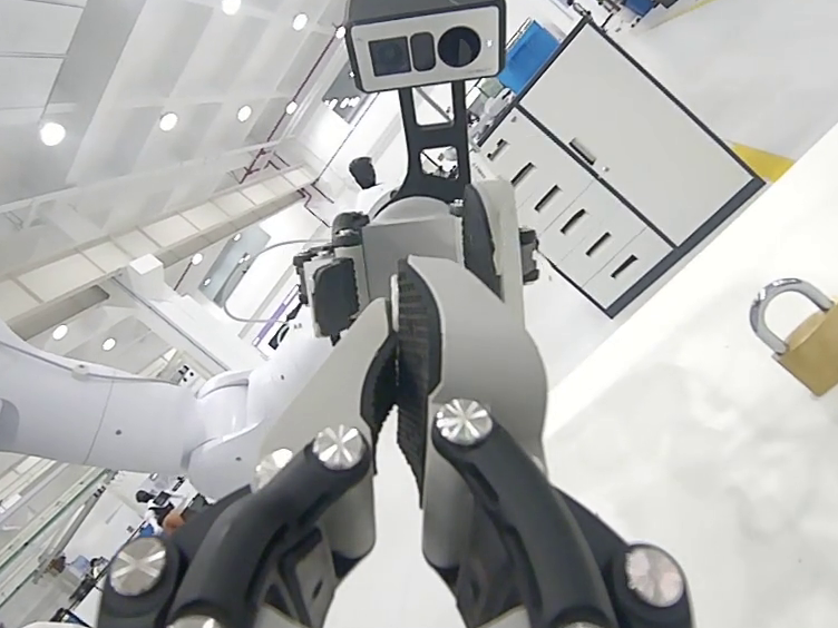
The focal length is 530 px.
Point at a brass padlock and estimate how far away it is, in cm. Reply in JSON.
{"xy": [834, 337], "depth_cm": 26.6}
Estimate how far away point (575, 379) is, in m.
0.552
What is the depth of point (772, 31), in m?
3.048
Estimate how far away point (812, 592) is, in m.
0.211
